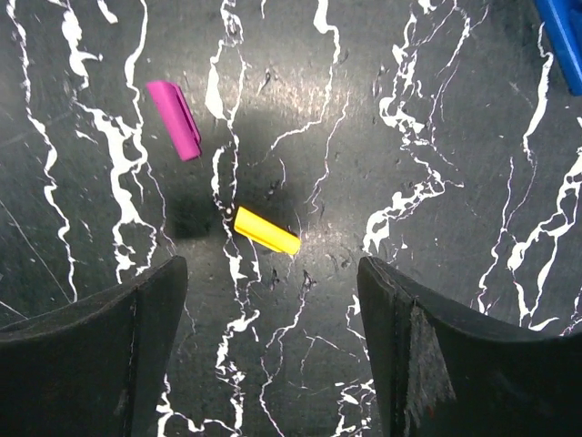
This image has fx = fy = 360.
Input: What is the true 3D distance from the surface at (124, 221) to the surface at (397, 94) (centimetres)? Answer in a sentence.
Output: The segment joining the surface at (124, 221) and the surface at (397, 94) has a length of 17.4 cm.
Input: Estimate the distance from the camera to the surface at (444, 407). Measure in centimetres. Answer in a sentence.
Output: Looking through the camera, the surface at (444, 407) is about 7.2 cm away.
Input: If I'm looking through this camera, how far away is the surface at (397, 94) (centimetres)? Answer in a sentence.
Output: Along the camera's viewing axis, the surface at (397, 94) is 20.7 cm out.
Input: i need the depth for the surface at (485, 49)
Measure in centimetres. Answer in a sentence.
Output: The surface at (485, 49) lies at roughly 20.7 cm from the camera.
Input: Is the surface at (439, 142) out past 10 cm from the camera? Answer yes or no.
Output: yes
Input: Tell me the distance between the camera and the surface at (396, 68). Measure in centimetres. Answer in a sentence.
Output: The surface at (396, 68) is at a depth of 20.3 cm.
